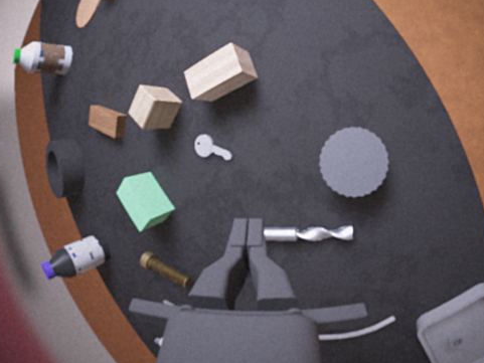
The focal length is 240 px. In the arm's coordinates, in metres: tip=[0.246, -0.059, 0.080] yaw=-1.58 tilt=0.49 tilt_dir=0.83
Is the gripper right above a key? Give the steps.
Key: at (209, 147)
Where the gripper would land: (301, 186)
Gap right in the image ≈ -0.091 m
Gap up in the image ≈ 0.034 m
Image right, in the arm's axes = (cos(yaw), sin(yaw)) = (cos(-1.58), sin(-1.58)) = (-0.009, -1.000)
Image up, in the arm's axes = (-sin(yaw), cos(yaw)) = (1.000, -0.009)
Move = gap right × image right + gap up × image up = -0.091 × (-0.009, -1.000) + 0.034 × (1.000, -0.009) = (0.035, 0.091) m
New position = tip + move = (0.246, -0.059) + (0.035, 0.091) = (0.281, 0.032) m
Distance to move = √(0.035² + 0.091²) = 0.097 m
Lined up (within 0.02 m)? 0.097 ≥ 0.02, so no
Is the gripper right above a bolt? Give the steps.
Bolt: at (171, 274)
Where the gripper would land: (301, 186)
Gap right in the image ≈ -0.160 m
Gap up in the image ≈ -0.125 m
Image right, in the arm's axes = (cos(yaw), sin(yaw)) = (cos(-1.58), sin(-1.58)) = (-0.009, -1.000)
Image up, in the arm's axes = (-sin(yaw), cos(yaw)) = (1.000, -0.009)
Move = gap right × image right + gap up × image up = -0.160 × (-0.009, -1.000) + (-0.125) × (1.000, -0.009) = (-0.124, 0.161) m
New position = tip + move = (0.246, -0.059) + (-0.124, 0.161) = (0.122, 0.102) m
Distance to move = √((-0.124)² + 0.161²) = 0.203 m
Lined up (within 0.02 m)? 0.203 ≥ 0.02, so no
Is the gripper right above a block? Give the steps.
Block: at (220, 73)
Where the gripper would land: (301, 186)
Gap right in the image ≈ -0.059 m
Gap up in the image ≈ 0.098 m
Image right, in the arm's axes = (cos(yaw), sin(yaw)) = (cos(-1.58), sin(-1.58)) = (-0.009, -1.000)
Image up, in the arm's axes = (-sin(yaw), cos(yaw)) = (1.000, -0.009)
Move = gap right × image right + gap up × image up = -0.059 × (-0.009, -1.000) + 0.098 × (1.000, -0.009) = (0.099, 0.058) m
New position = tip + move = (0.246, -0.059) + (0.099, 0.058) = (0.345, -0.001) m
Distance to move = √(0.099² + 0.058²) = 0.115 m
Lined up (within 0.02 m)? 0.115 ≥ 0.02, so no
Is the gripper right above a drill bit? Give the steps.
Drill bit: at (307, 233)
Where the gripper would land: (301, 186)
Gap right in the image ≈ 0.008 m
Gap up in the image ≈ -0.040 m
Image right, in the arm's axes = (cos(yaw), sin(yaw)) = (cos(-1.58), sin(-1.58)) = (-0.009, -1.000)
Image up, in the arm's axes = (-sin(yaw), cos(yaw)) = (1.000, -0.009)
Move = gap right × image right + gap up × image up = 0.008 × (-0.009, -1.000) + (-0.040) × (1.000, -0.009) = (-0.040, -0.008) m
New position = tip + move = (0.246, -0.059) + (-0.040, -0.008) = (0.206, -0.067) m
Distance to move = √((-0.040)² + (-0.008)²) = 0.041 m
Lined up (within 0.02 m)? 0.041 ≥ 0.02, so no
